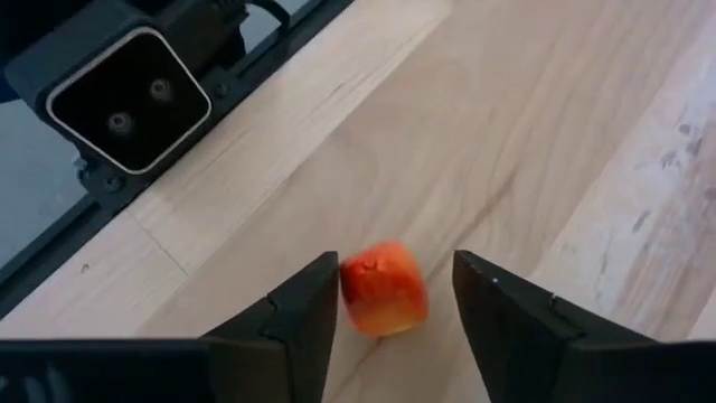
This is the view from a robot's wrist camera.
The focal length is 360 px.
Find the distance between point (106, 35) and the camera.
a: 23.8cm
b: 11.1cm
b
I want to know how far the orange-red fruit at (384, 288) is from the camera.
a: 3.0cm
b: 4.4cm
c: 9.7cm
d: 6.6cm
c
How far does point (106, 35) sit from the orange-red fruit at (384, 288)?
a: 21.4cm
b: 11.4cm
b
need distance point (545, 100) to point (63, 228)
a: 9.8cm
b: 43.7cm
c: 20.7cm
c
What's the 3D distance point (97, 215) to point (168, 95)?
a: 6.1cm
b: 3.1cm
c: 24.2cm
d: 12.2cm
a
